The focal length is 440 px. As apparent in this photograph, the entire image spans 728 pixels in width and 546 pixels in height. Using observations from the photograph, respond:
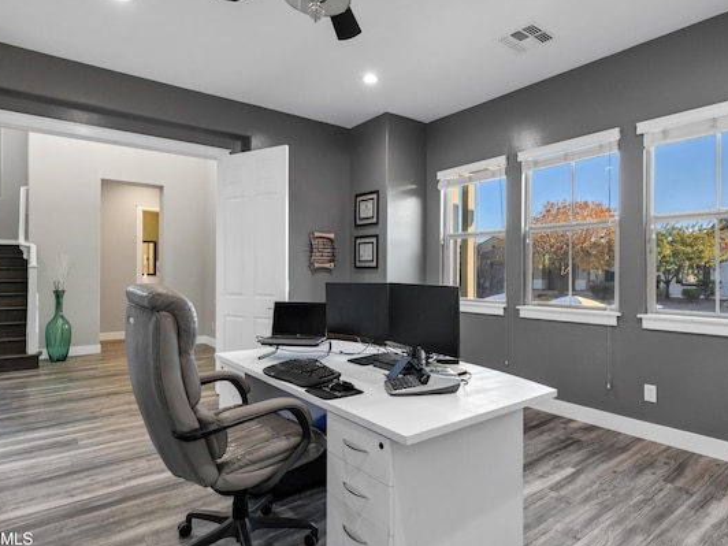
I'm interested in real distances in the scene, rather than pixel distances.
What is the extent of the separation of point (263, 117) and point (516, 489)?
4.01 meters

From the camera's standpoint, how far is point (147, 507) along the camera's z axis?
7.62ft

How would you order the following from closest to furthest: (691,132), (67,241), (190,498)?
(190,498) < (691,132) < (67,241)

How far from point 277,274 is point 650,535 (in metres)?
3.10

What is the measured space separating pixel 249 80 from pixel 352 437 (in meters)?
3.35

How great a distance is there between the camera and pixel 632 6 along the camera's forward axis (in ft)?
8.83

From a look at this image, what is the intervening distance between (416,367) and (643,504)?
4.94ft

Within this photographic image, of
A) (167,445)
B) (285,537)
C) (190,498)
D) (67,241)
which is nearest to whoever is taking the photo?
(167,445)

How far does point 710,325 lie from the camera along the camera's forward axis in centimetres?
281

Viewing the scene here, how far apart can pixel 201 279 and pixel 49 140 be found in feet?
9.46

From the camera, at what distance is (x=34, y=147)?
6.03 m

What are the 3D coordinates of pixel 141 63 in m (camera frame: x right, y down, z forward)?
(-1.78, -1.68, 3.55)

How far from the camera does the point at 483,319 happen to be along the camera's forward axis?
14.1ft

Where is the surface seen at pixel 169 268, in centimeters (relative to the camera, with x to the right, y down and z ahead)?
(-320, -7, 725)

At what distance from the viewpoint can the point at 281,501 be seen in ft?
7.79

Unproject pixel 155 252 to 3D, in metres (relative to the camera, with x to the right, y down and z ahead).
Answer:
(-3.90, -0.38, 8.26)

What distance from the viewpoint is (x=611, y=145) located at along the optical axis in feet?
10.9

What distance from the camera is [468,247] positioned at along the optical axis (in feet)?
15.0

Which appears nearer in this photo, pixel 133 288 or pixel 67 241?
pixel 133 288

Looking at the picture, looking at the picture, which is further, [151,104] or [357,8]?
[151,104]

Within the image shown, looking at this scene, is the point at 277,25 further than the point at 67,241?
No

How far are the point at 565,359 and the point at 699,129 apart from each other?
1.92 m

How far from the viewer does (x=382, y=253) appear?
15.1ft
